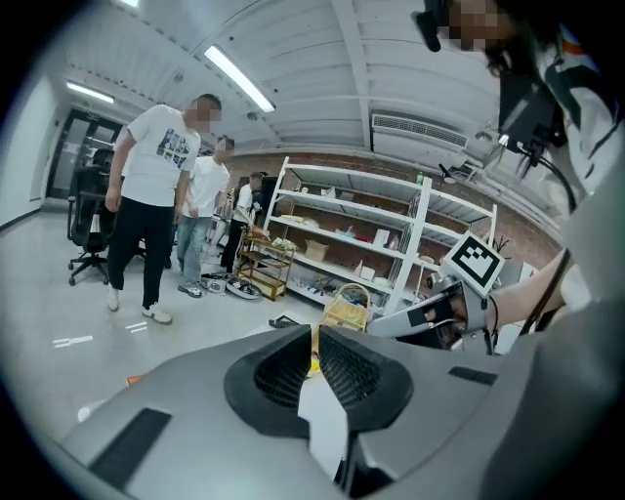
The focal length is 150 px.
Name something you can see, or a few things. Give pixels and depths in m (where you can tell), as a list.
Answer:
- office chair (87, 220)
- brick wall (323, 160): 2.530 m

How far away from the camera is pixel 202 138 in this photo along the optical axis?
2.824 m

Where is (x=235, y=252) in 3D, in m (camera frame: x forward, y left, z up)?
(1.911, 1.079, -0.005)

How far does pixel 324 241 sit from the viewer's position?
8.125 ft

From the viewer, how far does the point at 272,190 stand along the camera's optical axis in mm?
2465

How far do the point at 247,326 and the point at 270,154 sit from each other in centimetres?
349.2

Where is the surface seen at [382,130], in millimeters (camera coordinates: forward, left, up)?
(1607, -955, 1701)

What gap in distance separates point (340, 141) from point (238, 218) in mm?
2420

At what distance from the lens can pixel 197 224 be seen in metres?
1.299

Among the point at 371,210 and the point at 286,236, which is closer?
the point at 371,210

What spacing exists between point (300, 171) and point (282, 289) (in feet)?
5.928

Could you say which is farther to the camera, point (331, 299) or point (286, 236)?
point (286, 236)

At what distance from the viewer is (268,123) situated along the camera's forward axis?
240.0 cm

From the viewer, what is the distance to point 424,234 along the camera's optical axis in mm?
1857

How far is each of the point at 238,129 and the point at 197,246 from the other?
10.547 ft

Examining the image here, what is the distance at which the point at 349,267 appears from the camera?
233.8 centimetres

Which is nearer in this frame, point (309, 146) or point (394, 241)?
point (394, 241)

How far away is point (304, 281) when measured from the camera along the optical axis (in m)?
2.228
